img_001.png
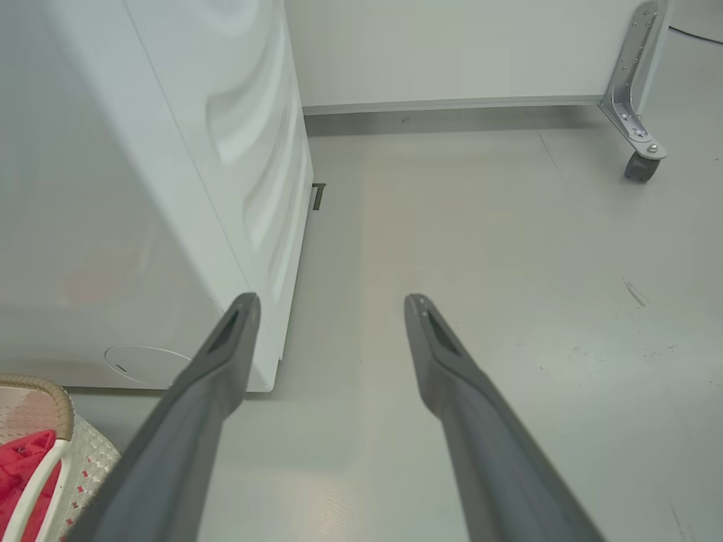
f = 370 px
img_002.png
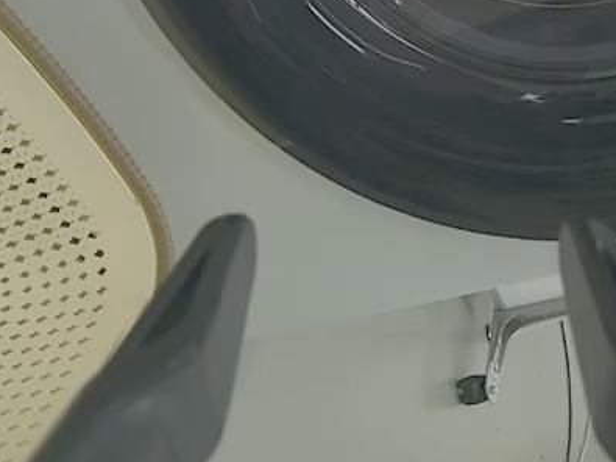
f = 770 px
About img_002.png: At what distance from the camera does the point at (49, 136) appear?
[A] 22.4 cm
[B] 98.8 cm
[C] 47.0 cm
[C] 47.0 cm
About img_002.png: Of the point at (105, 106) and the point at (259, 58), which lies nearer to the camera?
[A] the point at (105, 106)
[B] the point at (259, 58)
[B] the point at (259, 58)
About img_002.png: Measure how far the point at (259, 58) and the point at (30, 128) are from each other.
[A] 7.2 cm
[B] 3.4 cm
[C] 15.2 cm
[C] 15.2 cm
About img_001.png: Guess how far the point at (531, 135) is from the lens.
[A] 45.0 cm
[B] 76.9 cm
[B] 76.9 cm
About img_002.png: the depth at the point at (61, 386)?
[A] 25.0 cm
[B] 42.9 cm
[B] 42.9 cm
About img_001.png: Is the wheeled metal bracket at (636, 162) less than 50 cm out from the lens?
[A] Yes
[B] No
[B] No
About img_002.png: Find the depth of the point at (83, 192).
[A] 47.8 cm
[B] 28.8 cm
[A] 47.8 cm
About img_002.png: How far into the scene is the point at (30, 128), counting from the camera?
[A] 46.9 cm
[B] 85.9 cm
[A] 46.9 cm
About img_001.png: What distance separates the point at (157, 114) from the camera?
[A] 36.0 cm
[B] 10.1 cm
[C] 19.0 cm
[C] 19.0 cm
